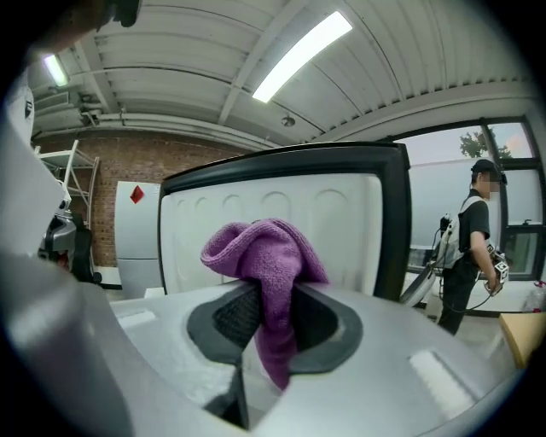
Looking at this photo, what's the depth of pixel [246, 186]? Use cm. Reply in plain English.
The z-distance from the camera to pixel [246, 186] is 15.3 centimeters.
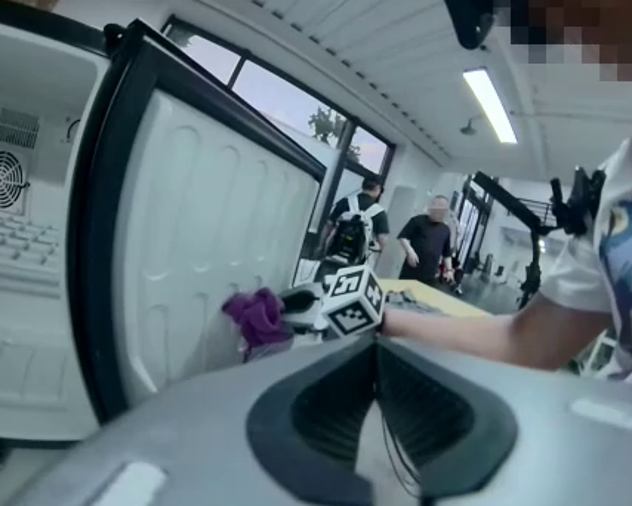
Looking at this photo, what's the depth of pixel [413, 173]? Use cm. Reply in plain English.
The z-distance from the camera to pixel [413, 173] is 303.7 centimeters.
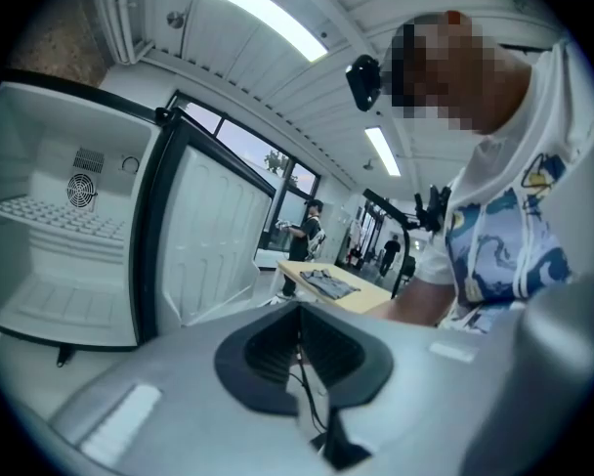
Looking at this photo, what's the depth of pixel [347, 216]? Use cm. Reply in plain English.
The z-distance from the camera to pixel [347, 216] is 336.4 centimeters.
